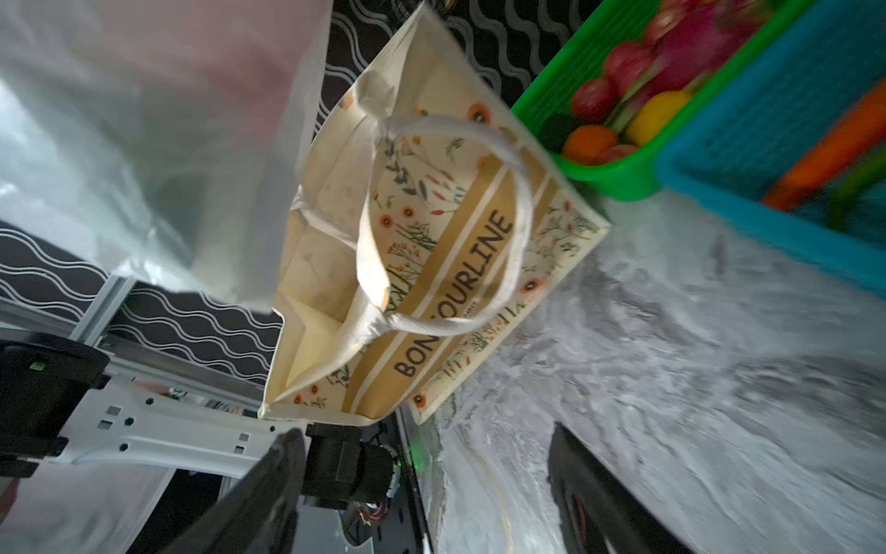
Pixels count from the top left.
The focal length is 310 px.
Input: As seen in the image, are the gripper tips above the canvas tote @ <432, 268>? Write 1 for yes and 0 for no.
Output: 0.
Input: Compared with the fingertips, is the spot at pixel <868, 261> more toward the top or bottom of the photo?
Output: The spot at pixel <868, 261> is closer to the top edge than the fingertips.
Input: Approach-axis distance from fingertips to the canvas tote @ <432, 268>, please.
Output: 23.6 cm along the approach axis.
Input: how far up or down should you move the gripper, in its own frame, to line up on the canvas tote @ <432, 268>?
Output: It's 6.2 cm down.
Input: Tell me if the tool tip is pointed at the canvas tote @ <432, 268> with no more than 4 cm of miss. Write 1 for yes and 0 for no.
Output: 0
